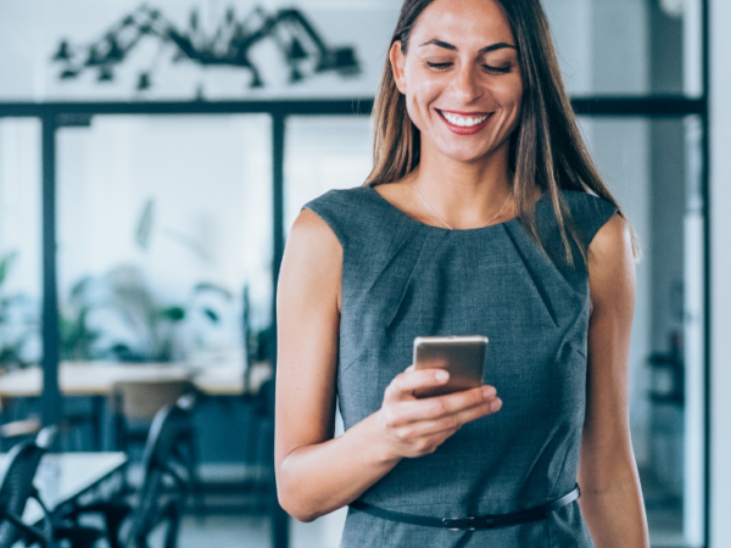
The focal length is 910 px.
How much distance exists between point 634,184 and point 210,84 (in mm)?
2247

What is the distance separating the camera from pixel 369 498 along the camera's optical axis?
3.34 ft

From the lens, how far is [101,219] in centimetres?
533

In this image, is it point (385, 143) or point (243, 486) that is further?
point (243, 486)

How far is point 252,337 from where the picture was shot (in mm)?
5148

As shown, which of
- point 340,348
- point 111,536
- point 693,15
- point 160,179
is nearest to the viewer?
point 340,348

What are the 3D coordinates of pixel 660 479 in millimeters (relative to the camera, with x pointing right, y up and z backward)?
(1573, -1093, -4751)

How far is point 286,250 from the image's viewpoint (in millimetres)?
1096

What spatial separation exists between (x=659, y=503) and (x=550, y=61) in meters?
4.21

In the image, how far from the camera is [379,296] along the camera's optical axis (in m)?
1.04

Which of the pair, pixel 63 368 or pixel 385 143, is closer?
pixel 385 143

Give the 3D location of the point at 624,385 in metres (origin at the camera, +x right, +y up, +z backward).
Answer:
(0.33, -0.14, -1.13)

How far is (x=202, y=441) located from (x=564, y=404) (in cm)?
466

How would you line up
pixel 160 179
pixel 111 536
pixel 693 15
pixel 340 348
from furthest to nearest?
pixel 160 179 → pixel 693 15 → pixel 111 536 → pixel 340 348

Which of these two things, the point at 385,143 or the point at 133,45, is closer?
the point at 385,143

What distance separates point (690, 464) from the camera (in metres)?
4.60

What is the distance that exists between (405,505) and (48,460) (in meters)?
2.76

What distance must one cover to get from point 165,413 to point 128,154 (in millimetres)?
2728

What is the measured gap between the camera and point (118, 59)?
473 cm

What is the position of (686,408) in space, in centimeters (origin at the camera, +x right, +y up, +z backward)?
(166, -70, -461)

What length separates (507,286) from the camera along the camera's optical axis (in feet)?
3.44

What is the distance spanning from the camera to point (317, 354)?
41.4 inches

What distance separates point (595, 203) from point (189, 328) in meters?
4.46
